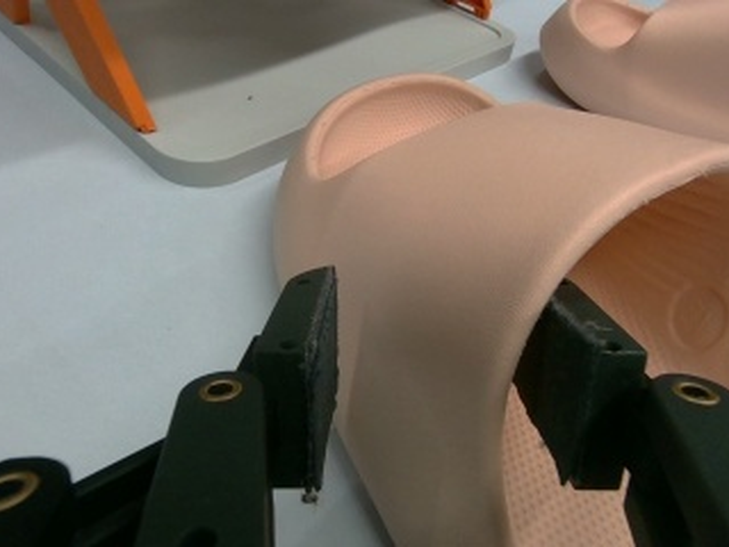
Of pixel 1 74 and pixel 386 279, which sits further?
pixel 1 74

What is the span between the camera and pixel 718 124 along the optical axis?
240mm

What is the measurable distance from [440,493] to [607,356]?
0.038 metres

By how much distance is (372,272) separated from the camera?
0.098 metres

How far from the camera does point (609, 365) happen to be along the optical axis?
0.068 m

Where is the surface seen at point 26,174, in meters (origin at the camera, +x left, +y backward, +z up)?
(0.125, -0.187, 0.037)

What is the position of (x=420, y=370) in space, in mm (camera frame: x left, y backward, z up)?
(-10, -86, -17)

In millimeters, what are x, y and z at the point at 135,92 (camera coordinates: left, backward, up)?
(85, -187, 68)

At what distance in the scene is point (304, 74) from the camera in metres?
0.247

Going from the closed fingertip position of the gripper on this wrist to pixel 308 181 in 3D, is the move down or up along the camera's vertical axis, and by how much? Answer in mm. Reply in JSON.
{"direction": "up", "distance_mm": 37}

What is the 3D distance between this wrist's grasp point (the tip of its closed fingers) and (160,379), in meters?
0.078

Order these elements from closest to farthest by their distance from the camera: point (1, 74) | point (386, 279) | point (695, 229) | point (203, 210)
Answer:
point (386, 279), point (695, 229), point (203, 210), point (1, 74)

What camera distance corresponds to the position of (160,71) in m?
0.230

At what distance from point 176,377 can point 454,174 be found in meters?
0.096

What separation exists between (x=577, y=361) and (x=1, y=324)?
153mm

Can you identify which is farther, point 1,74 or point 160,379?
point 1,74

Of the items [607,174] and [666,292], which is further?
[666,292]

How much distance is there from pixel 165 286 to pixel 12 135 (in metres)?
0.104

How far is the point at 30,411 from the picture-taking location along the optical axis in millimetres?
129

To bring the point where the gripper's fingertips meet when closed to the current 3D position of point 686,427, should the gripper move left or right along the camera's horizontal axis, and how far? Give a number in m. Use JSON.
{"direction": "right", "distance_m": 0.026}

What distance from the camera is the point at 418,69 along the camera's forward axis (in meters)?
0.266

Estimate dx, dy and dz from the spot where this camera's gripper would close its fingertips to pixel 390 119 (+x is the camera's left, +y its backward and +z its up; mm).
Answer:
(4, -72, 65)

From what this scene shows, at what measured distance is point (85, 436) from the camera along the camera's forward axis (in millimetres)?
126

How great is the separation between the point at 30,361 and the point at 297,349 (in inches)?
4.20

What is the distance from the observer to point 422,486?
88 millimetres

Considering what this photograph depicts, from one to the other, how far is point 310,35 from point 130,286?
0.611ft

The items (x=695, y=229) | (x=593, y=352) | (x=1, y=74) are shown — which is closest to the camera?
(x=593, y=352)
